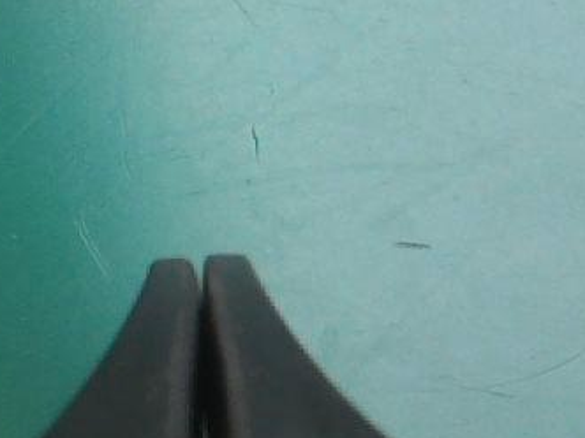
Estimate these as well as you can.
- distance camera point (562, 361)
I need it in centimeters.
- ~22.7 centimeters
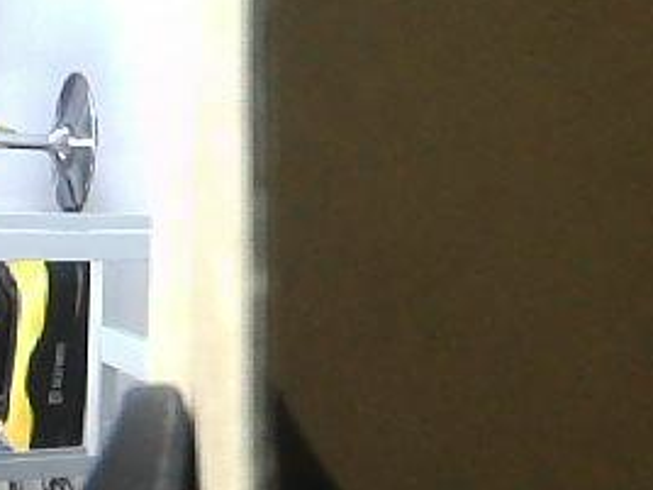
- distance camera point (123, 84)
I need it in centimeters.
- ~364.6 centimeters
